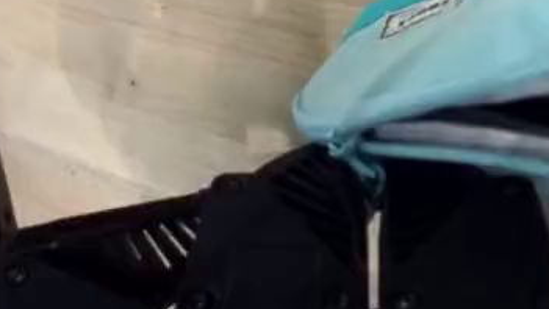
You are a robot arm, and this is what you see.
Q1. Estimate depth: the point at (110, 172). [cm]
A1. around 39.4 cm

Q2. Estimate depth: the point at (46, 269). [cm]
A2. around 21.4 cm

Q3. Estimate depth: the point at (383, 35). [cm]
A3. around 20.6 cm

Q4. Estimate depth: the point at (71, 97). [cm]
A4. around 40.3 cm

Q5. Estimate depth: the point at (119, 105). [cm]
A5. around 37.5 cm

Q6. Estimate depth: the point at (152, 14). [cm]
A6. around 34.1 cm

